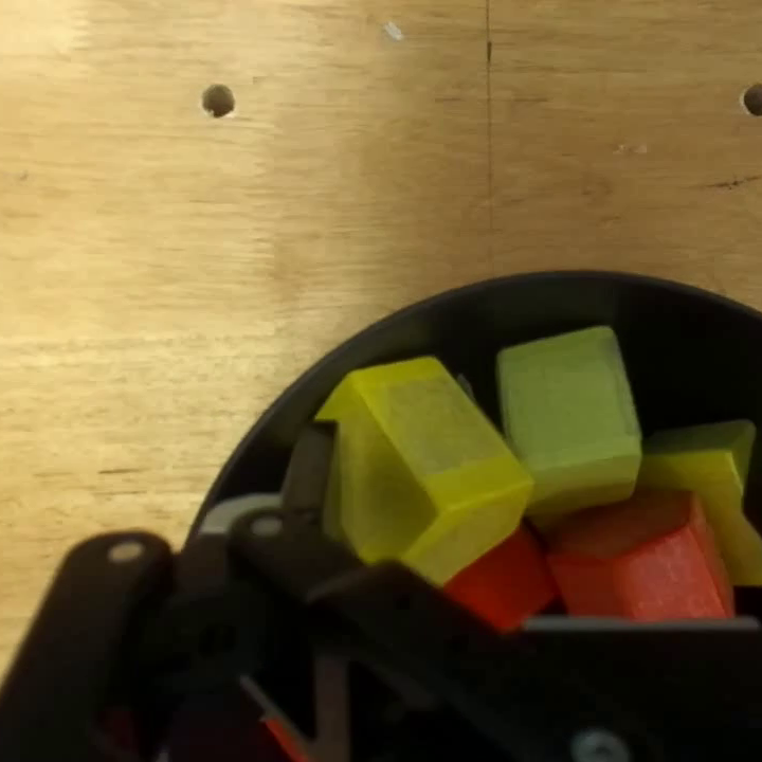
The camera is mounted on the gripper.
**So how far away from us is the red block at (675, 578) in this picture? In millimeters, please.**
Roughly 166 mm from the viewpoint.

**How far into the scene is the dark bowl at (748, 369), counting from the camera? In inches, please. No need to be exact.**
Looks like 7 in.

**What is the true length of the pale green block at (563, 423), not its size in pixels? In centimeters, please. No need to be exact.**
Around 4 cm, longest side.

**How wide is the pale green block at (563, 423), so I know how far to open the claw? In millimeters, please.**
29 mm or so.

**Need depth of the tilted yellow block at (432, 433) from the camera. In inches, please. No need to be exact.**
It's 6 in away.

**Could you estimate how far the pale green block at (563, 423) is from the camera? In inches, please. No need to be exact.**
Depth: 7 in.

